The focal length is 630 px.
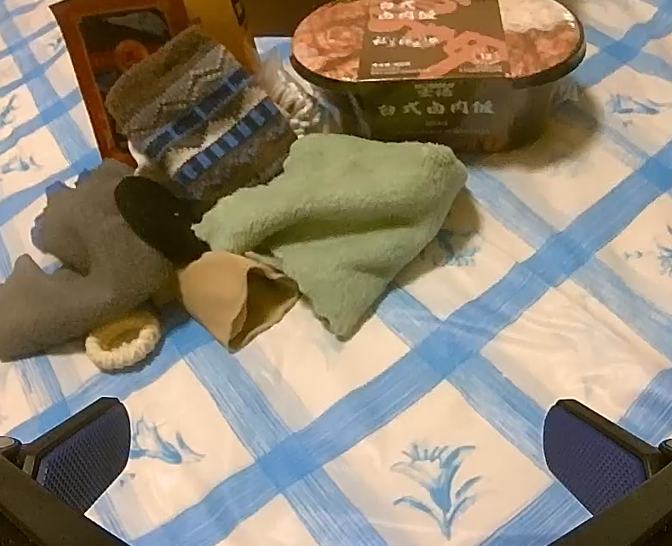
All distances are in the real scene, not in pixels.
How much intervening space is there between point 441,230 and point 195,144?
0.176 m

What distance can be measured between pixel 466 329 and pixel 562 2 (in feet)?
1.292

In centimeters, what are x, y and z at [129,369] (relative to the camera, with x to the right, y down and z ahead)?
(-13.3, 6.3, 39.4)

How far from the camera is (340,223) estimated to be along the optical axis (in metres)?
0.388

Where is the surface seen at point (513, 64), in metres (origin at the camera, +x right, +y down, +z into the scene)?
(0.115, -0.135, 0.387)

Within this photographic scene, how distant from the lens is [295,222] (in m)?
0.394

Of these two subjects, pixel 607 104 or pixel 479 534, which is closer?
pixel 479 534

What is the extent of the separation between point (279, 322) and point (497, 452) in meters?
0.157

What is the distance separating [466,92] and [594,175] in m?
0.114

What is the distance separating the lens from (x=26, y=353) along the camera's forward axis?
0.412 meters

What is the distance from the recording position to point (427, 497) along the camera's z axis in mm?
312

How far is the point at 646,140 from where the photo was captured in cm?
44.0

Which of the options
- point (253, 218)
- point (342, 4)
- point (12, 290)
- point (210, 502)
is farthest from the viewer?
point (342, 4)

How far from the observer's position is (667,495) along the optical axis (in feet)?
0.241

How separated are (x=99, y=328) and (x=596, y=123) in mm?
395

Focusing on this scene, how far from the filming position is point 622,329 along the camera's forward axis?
1.151 ft

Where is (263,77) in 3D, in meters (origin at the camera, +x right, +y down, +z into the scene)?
(-0.054, -0.146, 0.460)

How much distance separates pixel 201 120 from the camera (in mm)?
417

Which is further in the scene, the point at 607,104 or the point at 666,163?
the point at 607,104

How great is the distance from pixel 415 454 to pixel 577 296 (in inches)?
5.51

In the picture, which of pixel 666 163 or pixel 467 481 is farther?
pixel 666 163

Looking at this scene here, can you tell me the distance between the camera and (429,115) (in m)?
0.431

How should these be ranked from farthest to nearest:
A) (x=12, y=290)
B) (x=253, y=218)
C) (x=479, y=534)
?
(x=12, y=290)
(x=253, y=218)
(x=479, y=534)
